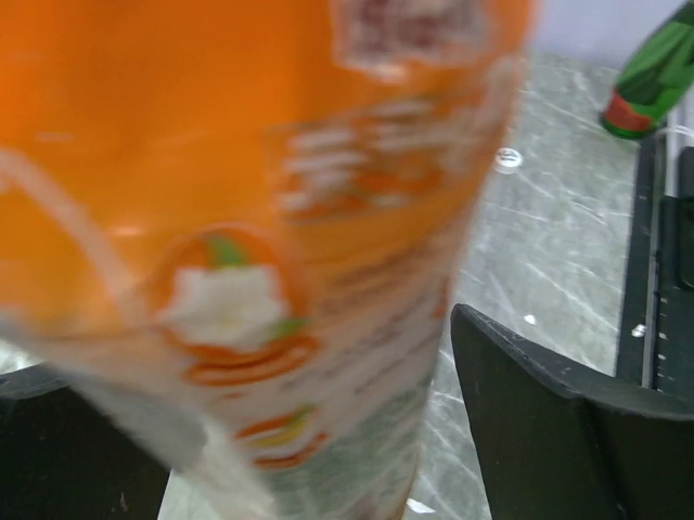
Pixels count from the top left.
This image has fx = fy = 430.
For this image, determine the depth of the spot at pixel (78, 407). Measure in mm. 79 mm.
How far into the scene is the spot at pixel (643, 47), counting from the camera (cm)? 44.2 cm.
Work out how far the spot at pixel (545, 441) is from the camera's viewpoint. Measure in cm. 8.2 cm.
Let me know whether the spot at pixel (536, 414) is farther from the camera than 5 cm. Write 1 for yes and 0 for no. 1
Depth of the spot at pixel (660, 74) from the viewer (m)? 0.430 m.
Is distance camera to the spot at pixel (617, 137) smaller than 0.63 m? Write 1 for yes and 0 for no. 1
